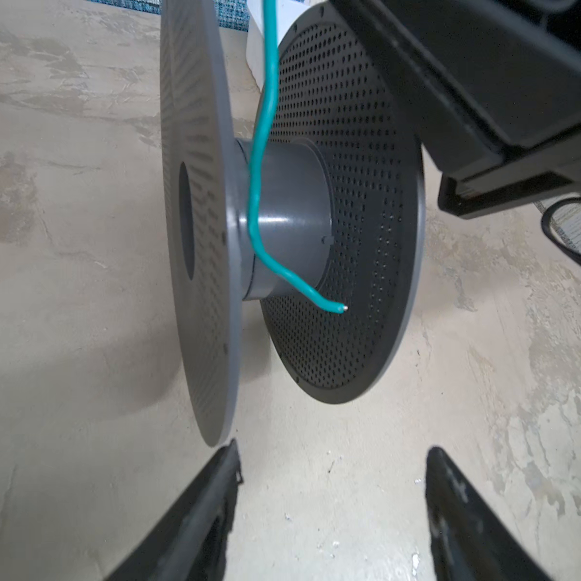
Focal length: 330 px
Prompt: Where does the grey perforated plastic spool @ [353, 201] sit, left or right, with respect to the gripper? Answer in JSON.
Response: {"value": "right"}

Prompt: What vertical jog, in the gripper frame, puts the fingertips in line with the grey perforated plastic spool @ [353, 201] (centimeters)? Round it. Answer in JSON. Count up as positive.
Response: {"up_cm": 6}

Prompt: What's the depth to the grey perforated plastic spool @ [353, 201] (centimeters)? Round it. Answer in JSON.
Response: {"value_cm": 13}

